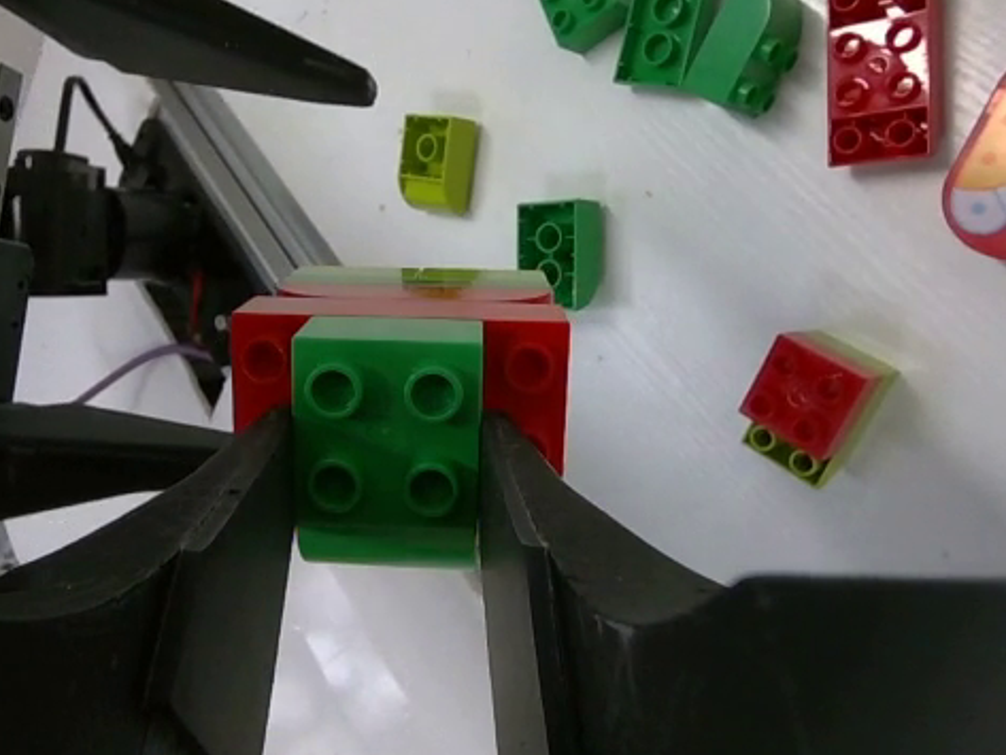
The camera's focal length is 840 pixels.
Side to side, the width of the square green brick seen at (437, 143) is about 37 mm.
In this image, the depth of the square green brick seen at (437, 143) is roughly 407 mm.
